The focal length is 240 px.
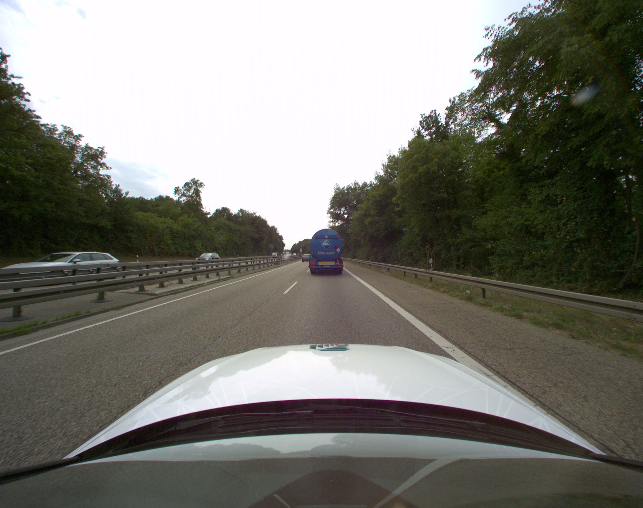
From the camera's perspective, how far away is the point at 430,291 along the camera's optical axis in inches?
377

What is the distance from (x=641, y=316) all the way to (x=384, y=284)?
324 inches

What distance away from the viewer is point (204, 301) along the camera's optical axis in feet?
25.9

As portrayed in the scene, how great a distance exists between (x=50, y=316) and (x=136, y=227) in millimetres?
31275

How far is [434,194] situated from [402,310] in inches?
539

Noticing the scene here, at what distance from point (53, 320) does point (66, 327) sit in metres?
0.92

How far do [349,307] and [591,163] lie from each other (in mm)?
6995

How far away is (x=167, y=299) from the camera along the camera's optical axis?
27.6 ft

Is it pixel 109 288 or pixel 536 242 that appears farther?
pixel 536 242

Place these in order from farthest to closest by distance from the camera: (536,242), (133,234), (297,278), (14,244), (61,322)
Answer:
(133,234)
(14,244)
(297,278)
(536,242)
(61,322)

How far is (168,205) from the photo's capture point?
7047 centimetres

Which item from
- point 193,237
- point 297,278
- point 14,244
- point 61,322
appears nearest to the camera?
point 61,322

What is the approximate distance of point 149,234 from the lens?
33.1 m

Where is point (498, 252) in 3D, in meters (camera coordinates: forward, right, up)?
(11.61, 8.31, -0.01)

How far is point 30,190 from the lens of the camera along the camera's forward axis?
670 inches

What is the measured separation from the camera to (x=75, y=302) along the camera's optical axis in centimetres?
708

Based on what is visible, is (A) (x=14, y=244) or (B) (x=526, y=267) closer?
(B) (x=526, y=267)

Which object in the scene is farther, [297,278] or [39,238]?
[39,238]

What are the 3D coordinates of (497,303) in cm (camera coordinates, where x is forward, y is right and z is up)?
(655, 467, -136)

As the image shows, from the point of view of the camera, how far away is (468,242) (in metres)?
16.2

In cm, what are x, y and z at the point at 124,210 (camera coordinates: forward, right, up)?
(2676, -2241, 466)

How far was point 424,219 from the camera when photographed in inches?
712

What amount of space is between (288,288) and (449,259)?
11432 millimetres
